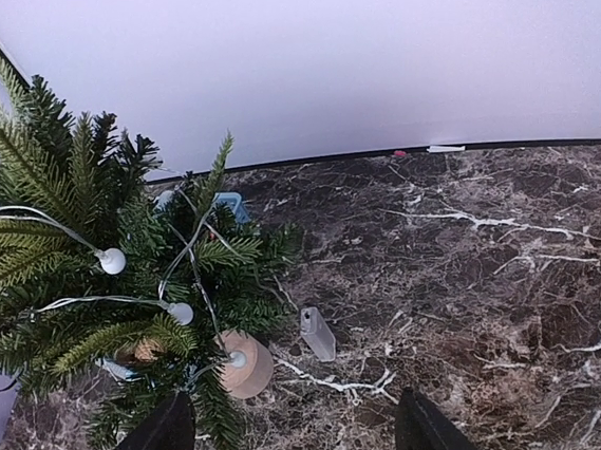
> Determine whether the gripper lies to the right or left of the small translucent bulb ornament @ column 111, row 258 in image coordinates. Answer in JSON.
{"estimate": "right"}
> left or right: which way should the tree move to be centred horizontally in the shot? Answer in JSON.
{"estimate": "right"}
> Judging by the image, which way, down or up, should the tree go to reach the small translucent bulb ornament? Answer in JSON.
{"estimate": "down"}
